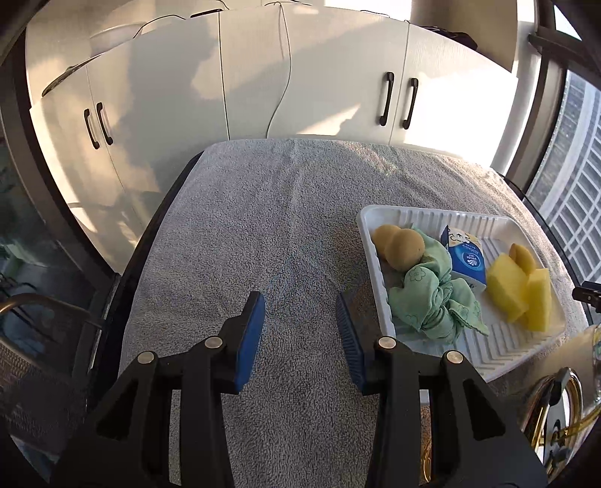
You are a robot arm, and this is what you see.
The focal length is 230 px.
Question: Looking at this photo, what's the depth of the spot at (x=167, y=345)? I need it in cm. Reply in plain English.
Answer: It's about 15.8 centimeters away.

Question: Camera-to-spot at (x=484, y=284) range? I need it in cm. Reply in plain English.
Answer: The depth is 17.2 centimeters.

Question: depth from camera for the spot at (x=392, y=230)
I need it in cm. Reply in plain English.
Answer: Looks like 20.6 centimeters.

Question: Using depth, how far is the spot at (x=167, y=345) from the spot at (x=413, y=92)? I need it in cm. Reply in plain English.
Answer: Approximately 59.3 centimeters.

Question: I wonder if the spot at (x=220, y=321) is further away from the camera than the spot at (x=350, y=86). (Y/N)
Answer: N

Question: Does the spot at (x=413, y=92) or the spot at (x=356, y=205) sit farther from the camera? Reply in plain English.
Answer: The spot at (x=413, y=92) is further away.

